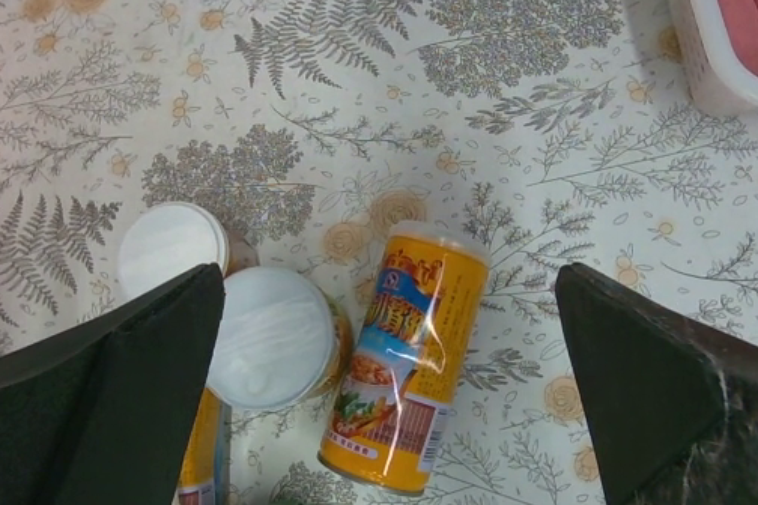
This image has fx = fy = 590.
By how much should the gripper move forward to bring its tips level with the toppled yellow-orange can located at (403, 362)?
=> Approx. 5.8 centimeters
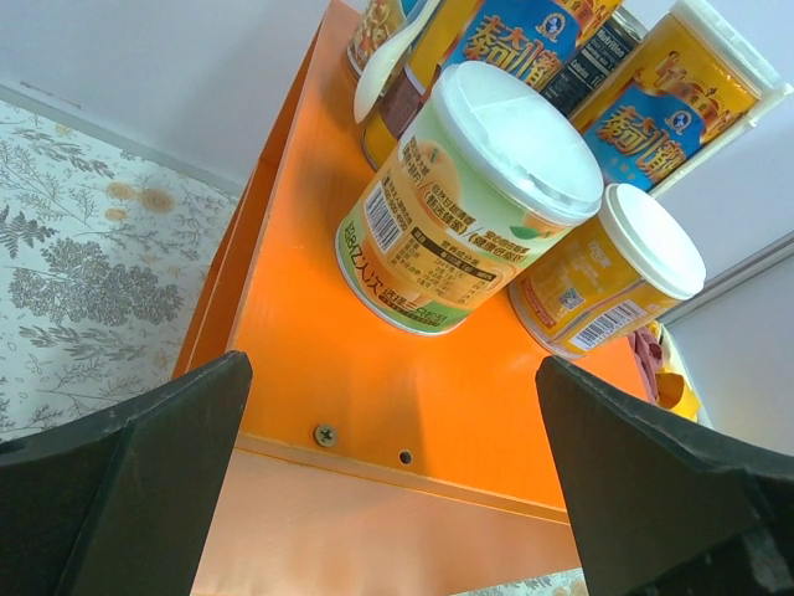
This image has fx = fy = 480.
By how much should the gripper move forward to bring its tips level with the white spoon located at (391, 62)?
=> Approx. 16.1 centimeters
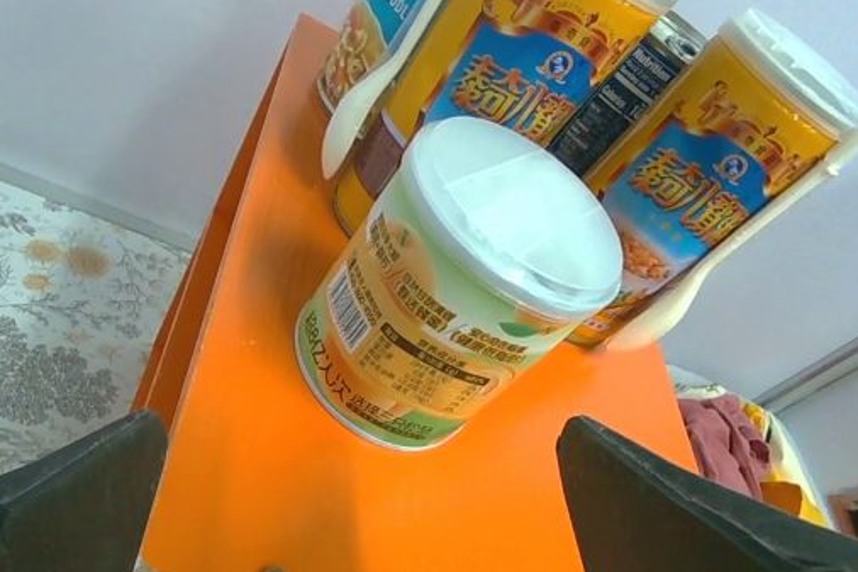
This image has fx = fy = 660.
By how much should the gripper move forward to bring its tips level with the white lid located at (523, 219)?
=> Approx. 6.2 centimeters
